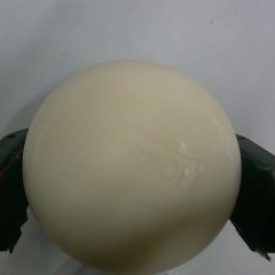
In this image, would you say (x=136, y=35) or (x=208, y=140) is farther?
(x=136, y=35)

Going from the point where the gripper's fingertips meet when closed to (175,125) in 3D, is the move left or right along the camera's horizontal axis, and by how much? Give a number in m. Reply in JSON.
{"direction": "right", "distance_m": 0.018}

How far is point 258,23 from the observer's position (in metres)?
0.114

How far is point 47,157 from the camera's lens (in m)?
0.068

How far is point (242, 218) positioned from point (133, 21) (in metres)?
0.085

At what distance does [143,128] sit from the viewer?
0.067 metres

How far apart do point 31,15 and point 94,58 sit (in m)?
0.033

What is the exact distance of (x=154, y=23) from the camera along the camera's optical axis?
0.108m

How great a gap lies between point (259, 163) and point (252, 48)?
5.9cm

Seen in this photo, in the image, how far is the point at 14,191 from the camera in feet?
0.231

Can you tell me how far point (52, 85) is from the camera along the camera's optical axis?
0.102m

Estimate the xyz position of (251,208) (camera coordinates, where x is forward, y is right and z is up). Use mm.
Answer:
(79, 33, -21)

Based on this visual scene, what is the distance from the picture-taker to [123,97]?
6.9 centimetres

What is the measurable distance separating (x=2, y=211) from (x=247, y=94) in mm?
104

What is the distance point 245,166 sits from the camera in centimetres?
8.2

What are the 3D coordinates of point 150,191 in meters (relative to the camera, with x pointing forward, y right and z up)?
(0.068, 0.003, -0.015)

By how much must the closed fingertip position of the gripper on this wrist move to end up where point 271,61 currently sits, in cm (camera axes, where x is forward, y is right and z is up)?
(0.1, 6.4, 4.0)

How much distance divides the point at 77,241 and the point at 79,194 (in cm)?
1.3

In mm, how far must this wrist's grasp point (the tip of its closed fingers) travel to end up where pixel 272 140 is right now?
65

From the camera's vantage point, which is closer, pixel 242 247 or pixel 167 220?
pixel 167 220

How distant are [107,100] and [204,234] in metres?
0.046

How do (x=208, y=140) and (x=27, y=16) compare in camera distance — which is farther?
(x=27, y=16)

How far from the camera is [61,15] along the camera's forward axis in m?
0.102

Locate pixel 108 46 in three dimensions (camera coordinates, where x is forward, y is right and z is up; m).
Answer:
(0.105, -0.013, 0.039)

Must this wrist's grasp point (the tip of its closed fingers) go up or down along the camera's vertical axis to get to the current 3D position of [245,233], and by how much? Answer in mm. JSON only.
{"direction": "down", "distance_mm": 22}
